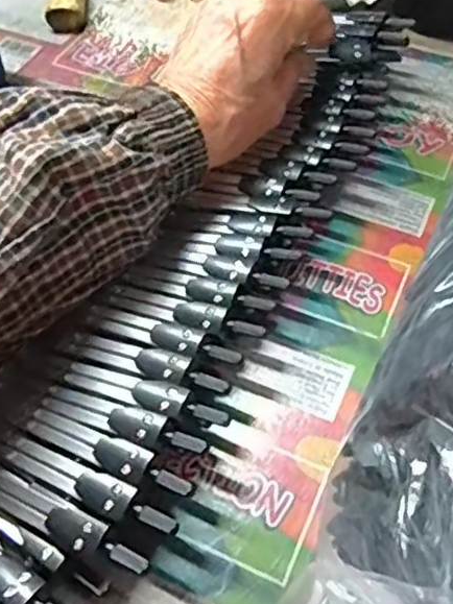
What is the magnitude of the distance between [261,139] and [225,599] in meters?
0.22

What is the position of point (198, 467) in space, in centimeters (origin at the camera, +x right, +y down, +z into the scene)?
(-1.1, 6.9, 28.2)

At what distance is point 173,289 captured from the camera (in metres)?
0.30

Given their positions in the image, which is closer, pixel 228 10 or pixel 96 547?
pixel 96 547

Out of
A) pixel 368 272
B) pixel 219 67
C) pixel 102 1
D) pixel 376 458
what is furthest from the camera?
pixel 102 1

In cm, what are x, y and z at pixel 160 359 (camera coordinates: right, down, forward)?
(-2.7, 2.3, 27.8)

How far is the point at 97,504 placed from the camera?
246 millimetres

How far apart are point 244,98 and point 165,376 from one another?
133 mm

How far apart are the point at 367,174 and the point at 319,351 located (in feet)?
0.39

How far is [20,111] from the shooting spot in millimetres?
272

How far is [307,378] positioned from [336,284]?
5.4 centimetres

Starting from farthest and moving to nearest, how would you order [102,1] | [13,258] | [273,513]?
[102,1], [273,513], [13,258]

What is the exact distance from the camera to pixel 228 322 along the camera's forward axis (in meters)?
0.28

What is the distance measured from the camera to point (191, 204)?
33.0 centimetres

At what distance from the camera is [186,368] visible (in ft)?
0.90

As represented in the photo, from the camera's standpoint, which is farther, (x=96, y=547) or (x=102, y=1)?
(x=102, y=1)

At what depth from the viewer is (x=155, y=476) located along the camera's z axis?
248mm

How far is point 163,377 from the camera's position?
272mm

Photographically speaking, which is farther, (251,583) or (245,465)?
(245,465)

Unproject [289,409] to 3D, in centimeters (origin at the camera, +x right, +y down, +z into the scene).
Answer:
(2.8, 4.7, 29.5)

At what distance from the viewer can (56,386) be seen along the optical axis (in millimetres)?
281

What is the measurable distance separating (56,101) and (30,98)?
0.034 ft
